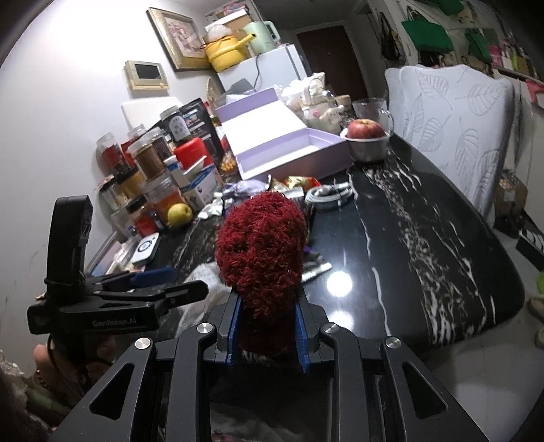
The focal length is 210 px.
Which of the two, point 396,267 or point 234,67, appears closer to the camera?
point 396,267

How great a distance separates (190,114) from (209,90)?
297 mm

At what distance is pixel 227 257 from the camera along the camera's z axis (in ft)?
0.386

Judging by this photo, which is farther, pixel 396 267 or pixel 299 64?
pixel 299 64

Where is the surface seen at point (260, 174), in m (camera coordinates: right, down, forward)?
(-0.012, -0.103, 0.365)

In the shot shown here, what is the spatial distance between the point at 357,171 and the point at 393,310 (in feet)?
0.943

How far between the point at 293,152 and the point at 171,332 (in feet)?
1.715

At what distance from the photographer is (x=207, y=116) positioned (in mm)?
589

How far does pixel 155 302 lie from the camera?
128mm

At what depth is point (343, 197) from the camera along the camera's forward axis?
0.300 m

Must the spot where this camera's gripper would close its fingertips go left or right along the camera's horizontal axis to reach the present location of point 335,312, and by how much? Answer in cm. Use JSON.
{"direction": "right", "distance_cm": 6.3}

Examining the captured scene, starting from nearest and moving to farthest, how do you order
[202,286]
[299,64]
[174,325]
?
[202,286]
[174,325]
[299,64]

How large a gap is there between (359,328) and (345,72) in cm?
413.7

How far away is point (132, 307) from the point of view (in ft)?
0.360

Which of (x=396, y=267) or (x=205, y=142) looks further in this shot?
(x=205, y=142)

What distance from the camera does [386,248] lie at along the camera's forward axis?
21.2cm

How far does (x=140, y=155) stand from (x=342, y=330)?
1.658ft

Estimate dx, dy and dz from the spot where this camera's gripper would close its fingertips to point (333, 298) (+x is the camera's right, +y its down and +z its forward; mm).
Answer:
(64, 29, 64)

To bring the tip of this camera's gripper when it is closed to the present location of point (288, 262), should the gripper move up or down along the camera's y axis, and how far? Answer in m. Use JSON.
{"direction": "up", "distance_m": 0.020}

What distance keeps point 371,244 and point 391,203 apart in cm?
8.9

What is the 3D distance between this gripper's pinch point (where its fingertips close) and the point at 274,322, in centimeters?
2.5

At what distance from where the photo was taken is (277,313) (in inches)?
4.14

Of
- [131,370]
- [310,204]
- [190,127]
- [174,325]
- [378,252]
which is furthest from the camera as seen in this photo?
[190,127]

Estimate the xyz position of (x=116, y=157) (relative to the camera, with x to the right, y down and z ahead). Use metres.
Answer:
(-0.424, -0.210, 0.449)

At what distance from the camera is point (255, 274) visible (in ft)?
0.352

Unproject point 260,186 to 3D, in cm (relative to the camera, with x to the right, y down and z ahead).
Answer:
(-1.1, -7.2, 32.2)

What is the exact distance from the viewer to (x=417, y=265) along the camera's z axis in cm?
17.7
